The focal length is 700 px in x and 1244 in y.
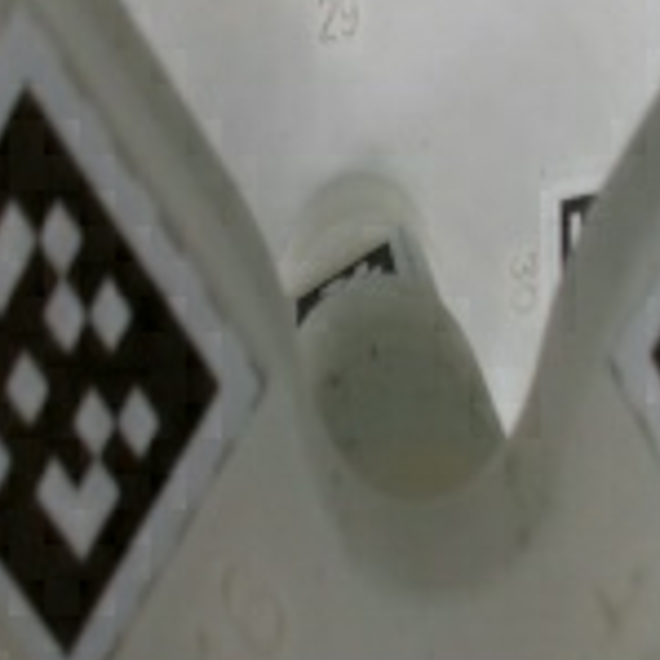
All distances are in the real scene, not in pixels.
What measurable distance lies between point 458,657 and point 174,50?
0.125 meters

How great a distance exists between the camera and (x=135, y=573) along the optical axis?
62 millimetres

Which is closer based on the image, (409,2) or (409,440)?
(409,440)

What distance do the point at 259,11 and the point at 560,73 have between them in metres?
0.073

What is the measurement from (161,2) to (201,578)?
0.392 ft

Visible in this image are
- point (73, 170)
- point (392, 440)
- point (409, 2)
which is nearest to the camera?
point (73, 170)

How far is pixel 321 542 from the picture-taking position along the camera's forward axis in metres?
0.062

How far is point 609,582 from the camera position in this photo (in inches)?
2.46

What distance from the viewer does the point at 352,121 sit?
0.171 m

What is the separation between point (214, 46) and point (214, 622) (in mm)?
117

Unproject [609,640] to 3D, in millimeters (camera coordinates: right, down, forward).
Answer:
(26, 16, 64)

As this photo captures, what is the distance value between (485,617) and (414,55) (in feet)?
0.383

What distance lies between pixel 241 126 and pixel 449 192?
5.2 cm

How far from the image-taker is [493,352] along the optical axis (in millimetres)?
181

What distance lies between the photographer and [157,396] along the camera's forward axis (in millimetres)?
58

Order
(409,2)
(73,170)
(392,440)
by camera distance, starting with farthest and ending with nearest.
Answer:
(409,2) → (392,440) → (73,170)

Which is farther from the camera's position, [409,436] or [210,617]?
[409,436]

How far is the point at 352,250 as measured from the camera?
0.149 metres

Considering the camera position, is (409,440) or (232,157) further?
(232,157)

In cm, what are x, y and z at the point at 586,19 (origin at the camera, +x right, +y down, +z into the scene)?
(6.2, -4.2, 16.7)

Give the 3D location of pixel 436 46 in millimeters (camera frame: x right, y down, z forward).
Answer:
(26, -38, 168)

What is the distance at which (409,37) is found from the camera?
0.549ft

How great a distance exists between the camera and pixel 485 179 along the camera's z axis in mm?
174
